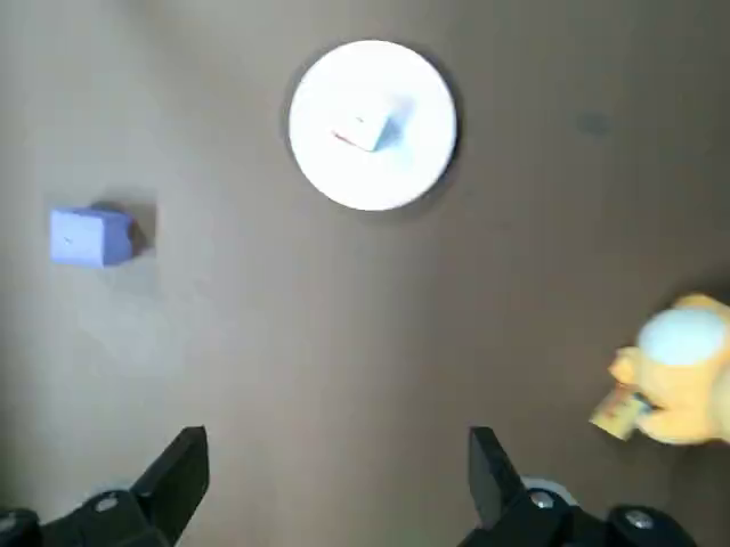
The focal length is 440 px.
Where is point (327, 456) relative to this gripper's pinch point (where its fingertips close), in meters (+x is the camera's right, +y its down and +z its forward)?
(-0.043, 0.190, 0.439)

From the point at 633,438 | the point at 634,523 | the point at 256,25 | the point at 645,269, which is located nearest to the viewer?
the point at 634,523

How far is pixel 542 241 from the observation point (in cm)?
53.3

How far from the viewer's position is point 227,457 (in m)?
0.60

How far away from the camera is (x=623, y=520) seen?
0.09 m

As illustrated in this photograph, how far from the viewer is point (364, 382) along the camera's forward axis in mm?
573

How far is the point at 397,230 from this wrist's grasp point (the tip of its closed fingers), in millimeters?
397

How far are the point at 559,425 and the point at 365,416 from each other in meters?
0.26

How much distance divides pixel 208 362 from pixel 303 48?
40.3 centimetres

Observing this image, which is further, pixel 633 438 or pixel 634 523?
pixel 633 438

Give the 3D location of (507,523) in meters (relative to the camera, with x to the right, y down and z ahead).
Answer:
(0.028, 0.050, 0.089)

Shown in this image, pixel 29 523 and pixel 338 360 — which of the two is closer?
pixel 29 523

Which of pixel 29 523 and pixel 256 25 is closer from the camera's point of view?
pixel 29 523

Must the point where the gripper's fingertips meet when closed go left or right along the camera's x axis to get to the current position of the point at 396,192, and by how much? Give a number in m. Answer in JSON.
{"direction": "right", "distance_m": 0.043}

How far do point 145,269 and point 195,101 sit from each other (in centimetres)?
21.4

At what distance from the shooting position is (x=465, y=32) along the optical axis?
1.610 ft

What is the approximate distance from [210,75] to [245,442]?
465 mm

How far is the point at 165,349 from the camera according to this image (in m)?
0.57

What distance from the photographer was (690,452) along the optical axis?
22.89 inches

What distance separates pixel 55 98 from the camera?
51.5cm

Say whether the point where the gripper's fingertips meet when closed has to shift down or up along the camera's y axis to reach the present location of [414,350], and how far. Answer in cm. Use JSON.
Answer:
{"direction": "down", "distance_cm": 4.1}

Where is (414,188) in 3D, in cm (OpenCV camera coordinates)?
(5.5, -10.0, 50.7)

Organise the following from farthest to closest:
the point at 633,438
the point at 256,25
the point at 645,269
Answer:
the point at 633,438
the point at 645,269
the point at 256,25

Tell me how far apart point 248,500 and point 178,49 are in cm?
58.6

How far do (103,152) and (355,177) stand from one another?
306 mm

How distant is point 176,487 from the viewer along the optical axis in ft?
0.39

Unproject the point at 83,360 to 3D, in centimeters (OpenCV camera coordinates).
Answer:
(-37.3, 11.3, 57.8)
